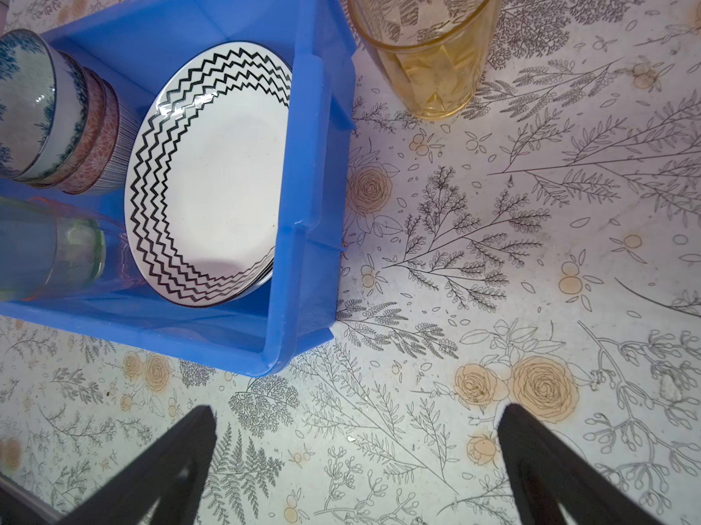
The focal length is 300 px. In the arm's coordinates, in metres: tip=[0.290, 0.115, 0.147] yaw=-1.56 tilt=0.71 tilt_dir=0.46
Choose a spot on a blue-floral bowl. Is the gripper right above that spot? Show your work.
Blue-floral bowl: pixel (30, 90)
Going straight down, the gripper lands at: (419, 356)
Gap right in the image ≈ -0.346 m
Gap up in the image ≈ 0.230 m
Image right, in the arm's axes = (cos(yaw), sin(yaw)) = (cos(-1.56), sin(-1.56)) = (0.011, -1.000)
Image up, in the arm's axes = (-sin(yaw), cos(yaw)) = (1.000, 0.011)
Move = gap right × image right + gap up × image up = -0.346 × (0.011, -1.000) + 0.230 × (1.000, 0.011) = (0.226, 0.349) m
New position = tip + move = (0.290, 0.115) + (0.226, 0.349) = (0.516, 0.464) m
Distance to move = √(0.226² + 0.349²) = 0.416 m
Lined up (within 0.02 m)? 0.416 ≥ 0.02, so no
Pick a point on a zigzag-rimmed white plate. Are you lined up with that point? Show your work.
Zigzag-rimmed white plate: pixel (205, 168)
Going straight down, the gripper lands at: (419, 356)
Gap right in the image ≈ -0.194 m
Gap up in the image ≈ 0.160 m
Image right, in the arm's axes = (cos(yaw), sin(yaw)) = (cos(-1.56), sin(-1.56)) = (0.011, -1.000)
Image up, in the arm's axes = (-sin(yaw), cos(yaw)) = (1.000, 0.011)
Move = gap right × image right + gap up × image up = -0.194 × (0.011, -1.000) + 0.160 × (1.000, 0.011) = (0.158, 0.196) m
New position = tip + move = (0.290, 0.115) + (0.158, 0.196) = (0.448, 0.311) m
Distance to move = √(0.158² + 0.196²) = 0.252 m
Lined up (within 0.02 m)? 0.252 ≥ 0.02, so no
